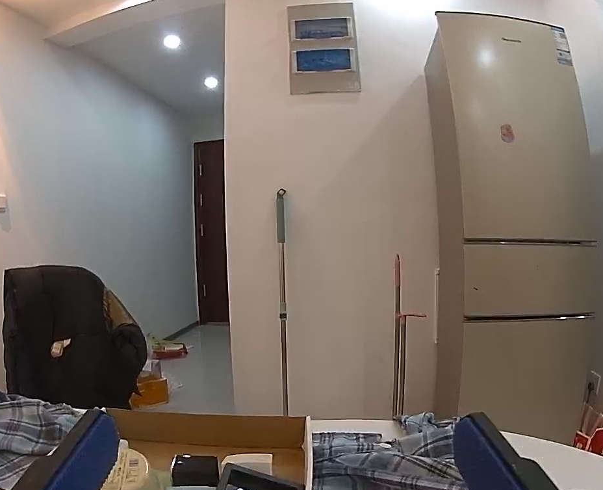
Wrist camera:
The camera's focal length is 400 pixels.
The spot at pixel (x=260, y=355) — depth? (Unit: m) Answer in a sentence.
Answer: The camera is separated from the spot at pixel (x=260, y=355) by 1.770 m.
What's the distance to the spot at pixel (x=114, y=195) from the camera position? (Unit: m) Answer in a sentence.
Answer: The distance between the lens and the spot at pixel (x=114, y=195) is 2.920 m.
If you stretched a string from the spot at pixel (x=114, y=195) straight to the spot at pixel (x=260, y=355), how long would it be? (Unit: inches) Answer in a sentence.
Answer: The straight-line distance between the spot at pixel (x=114, y=195) and the spot at pixel (x=260, y=355) is 77.3 in.
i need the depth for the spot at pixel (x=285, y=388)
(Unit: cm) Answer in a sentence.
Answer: From the viewpoint of this photo, the spot at pixel (x=285, y=388) is 173.9 cm away.
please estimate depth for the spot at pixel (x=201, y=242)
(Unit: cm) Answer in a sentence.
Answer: The camera sees the spot at pixel (x=201, y=242) at a depth of 455.9 cm.
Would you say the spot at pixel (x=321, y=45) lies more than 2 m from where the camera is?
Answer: no
